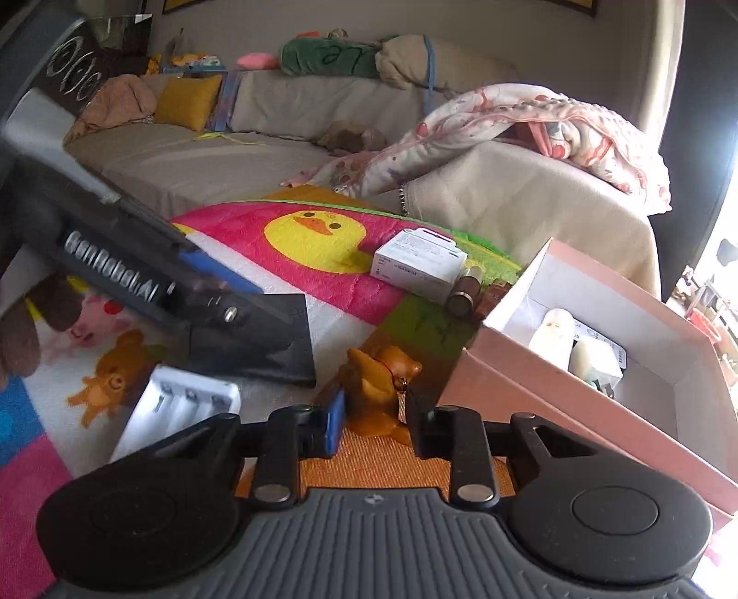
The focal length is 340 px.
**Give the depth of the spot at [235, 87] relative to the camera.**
About 1.092 meters

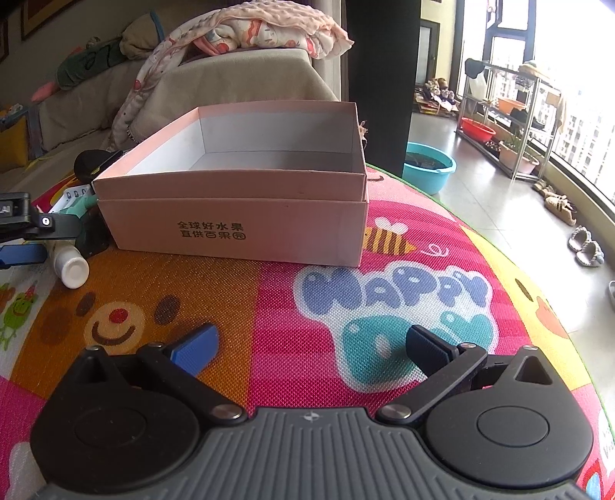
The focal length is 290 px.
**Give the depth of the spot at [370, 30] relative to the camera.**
About 0.653 meters

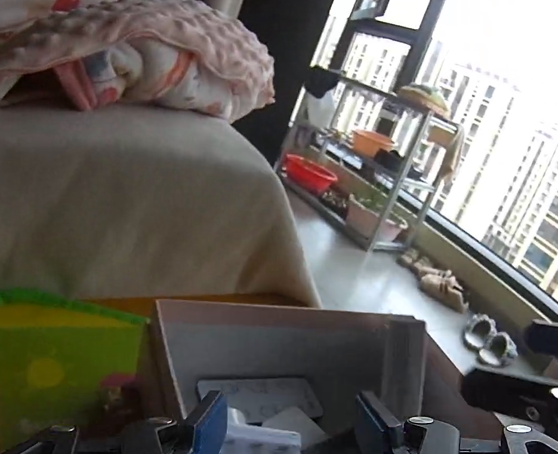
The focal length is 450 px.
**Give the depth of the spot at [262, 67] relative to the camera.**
About 0.425 meters

